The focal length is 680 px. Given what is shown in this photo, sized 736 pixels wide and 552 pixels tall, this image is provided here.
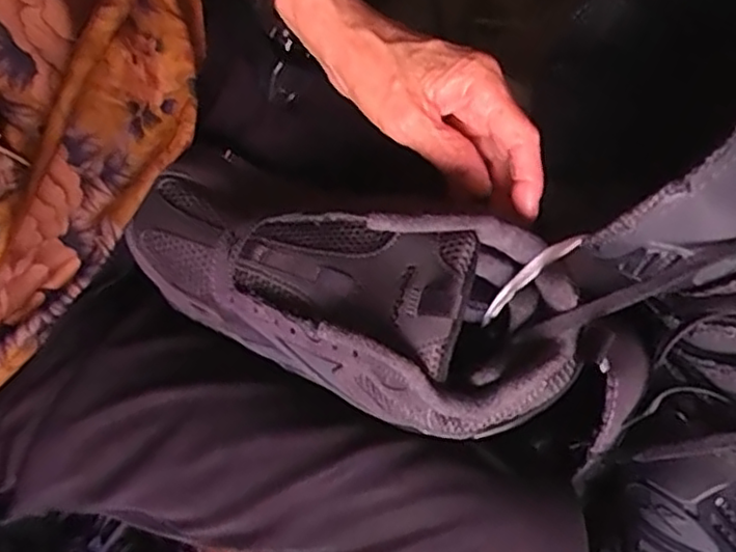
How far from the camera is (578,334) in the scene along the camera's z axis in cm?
31.0

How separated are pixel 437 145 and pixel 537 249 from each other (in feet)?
0.242

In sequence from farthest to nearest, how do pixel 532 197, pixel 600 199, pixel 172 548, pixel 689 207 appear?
pixel 172 548
pixel 600 199
pixel 532 197
pixel 689 207

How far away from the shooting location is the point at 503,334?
34.3 cm

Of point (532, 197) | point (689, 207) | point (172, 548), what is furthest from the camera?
point (172, 548)

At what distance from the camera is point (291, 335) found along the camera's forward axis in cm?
32.8

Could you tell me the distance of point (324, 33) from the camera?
356 mm

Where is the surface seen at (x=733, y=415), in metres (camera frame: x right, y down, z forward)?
(0.177, 0.068, 0.332)

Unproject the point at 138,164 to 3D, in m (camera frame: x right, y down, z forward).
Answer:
(-0.123, -0.060, 0.365)

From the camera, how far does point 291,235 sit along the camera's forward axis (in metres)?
0.347

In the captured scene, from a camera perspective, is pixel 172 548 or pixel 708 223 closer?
pixel 708 223

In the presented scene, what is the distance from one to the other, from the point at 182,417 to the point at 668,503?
0.809ft

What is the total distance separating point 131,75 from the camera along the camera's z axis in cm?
36.3

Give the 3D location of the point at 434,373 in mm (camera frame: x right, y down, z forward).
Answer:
(30, 44, 310)

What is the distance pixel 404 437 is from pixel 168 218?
165 mm

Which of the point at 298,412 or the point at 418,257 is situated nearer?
the point at 418,257

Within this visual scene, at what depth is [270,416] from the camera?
13.91 inches

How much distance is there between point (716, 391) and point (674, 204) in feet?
0.338

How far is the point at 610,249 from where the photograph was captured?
33.4cm

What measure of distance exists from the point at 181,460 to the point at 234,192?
14.3 cm

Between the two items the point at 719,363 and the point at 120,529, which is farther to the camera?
the point at 120,529

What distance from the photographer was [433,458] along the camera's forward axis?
1.136ft
